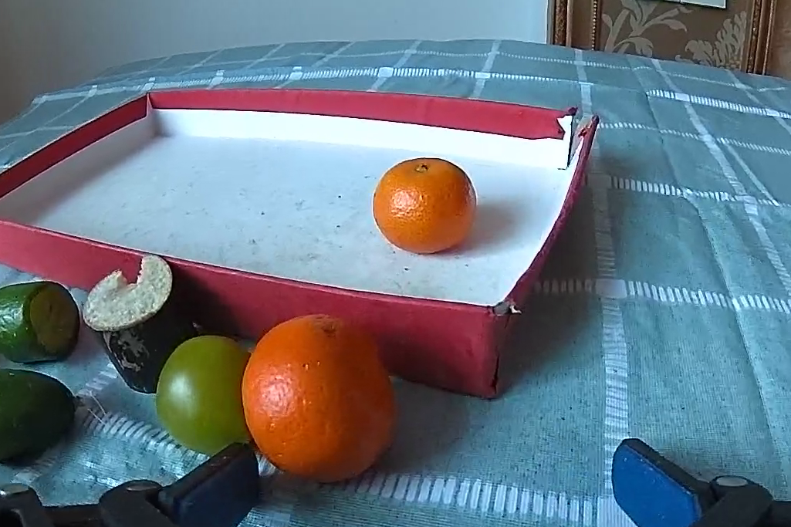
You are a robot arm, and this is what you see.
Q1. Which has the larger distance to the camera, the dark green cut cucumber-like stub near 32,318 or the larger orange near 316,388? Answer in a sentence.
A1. Comparing the larger orange near 316,388 and the dark green cut cucumber-like stub near 32,318, the more distant object is the dark green cut cucumber-like stub.

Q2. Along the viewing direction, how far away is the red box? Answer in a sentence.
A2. The photo places the red box at a depth of 31.1 cm.

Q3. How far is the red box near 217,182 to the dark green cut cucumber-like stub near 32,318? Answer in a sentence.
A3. Measured point to point, the red box near 217,182 and the dark green cut cucumber-like stub near 32,318 are 15.4 cm apart.

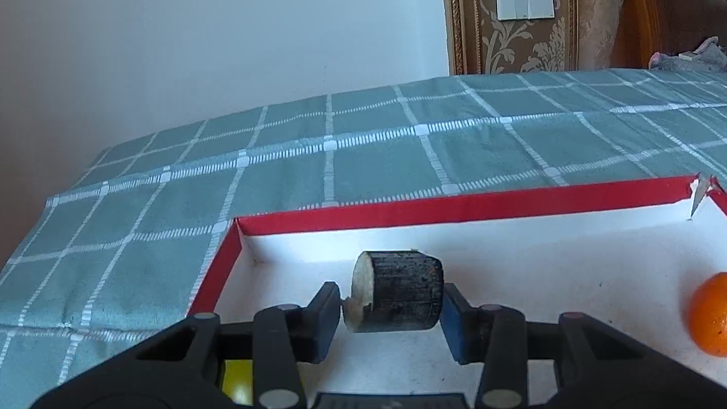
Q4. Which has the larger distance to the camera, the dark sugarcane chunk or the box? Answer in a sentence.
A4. Comparing the box and the dark sugarcane chunk, the more distant object is the box.

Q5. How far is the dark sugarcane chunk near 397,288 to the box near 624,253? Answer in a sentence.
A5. Measured point to point, the dark sugarcane chunk near 397,288 and the box near 624,253 are 15.4 cm apart.

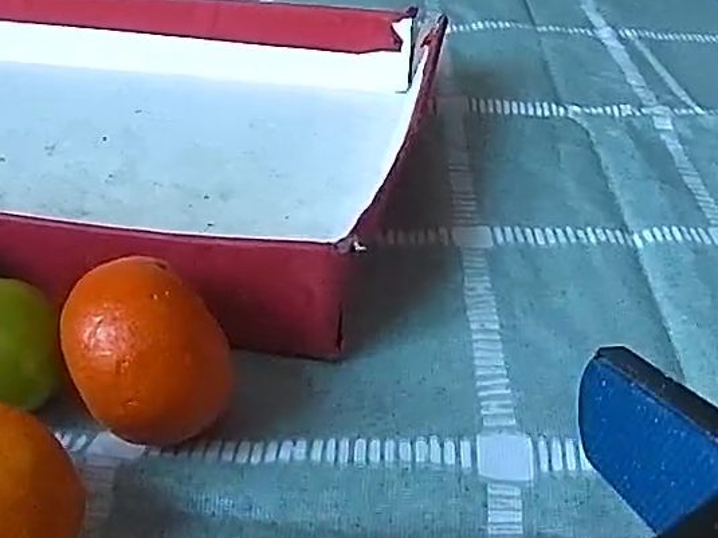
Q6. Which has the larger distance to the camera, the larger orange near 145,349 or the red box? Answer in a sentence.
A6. Comparing the red box and the larger orange near 145,349, the more distant object is the red box.

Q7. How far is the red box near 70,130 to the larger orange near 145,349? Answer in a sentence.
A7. Measured point to point, the red box near 70,130 and the larger orange near 145,349 are 19.0 cm apart.

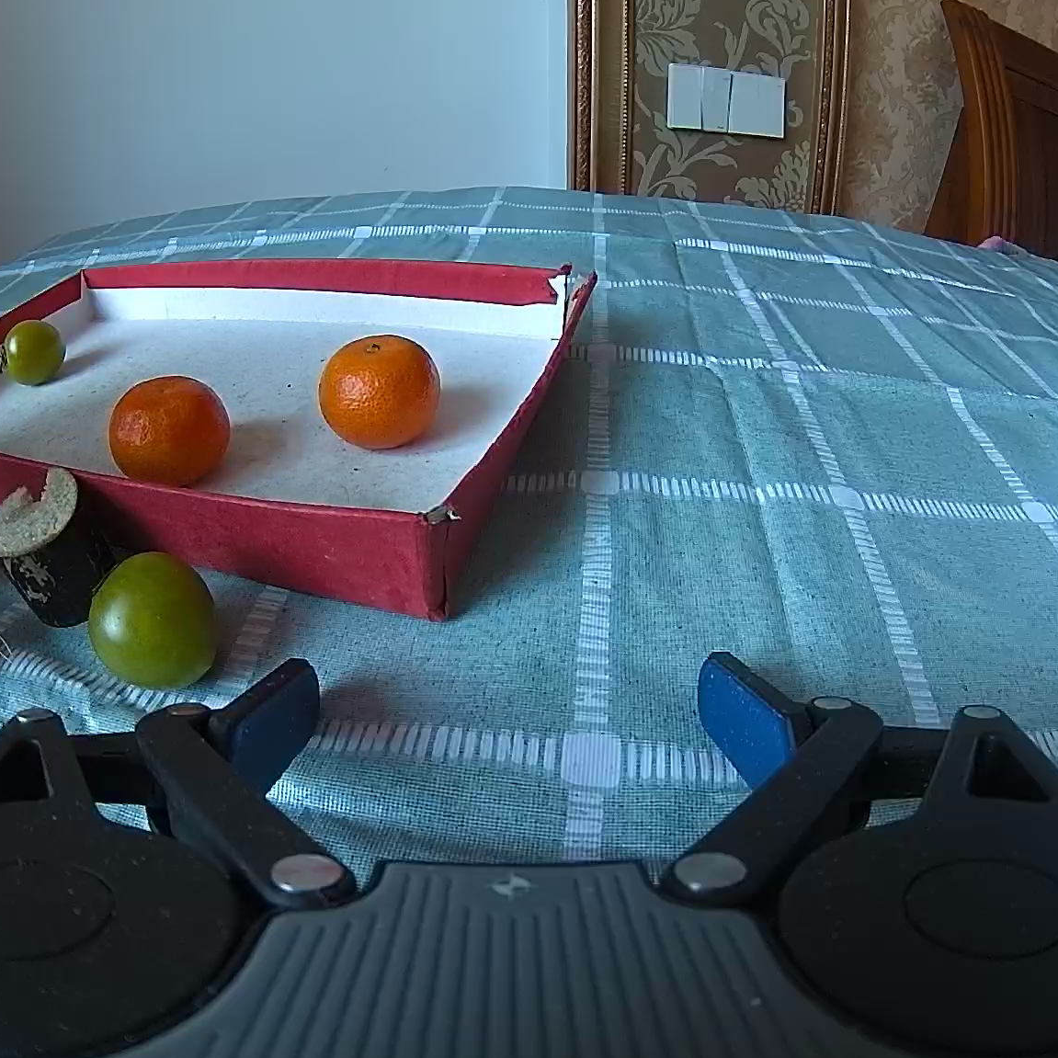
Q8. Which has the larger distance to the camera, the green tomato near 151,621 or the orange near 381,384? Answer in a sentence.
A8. Comparing the orange near 381,384 and the green tomato near 151,621, the more distant object is the orange.

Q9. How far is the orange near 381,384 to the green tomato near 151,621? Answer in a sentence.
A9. Measured point to point, the orange near 381,384 and the green tomato near 151,621 are 11.4 cm apart.

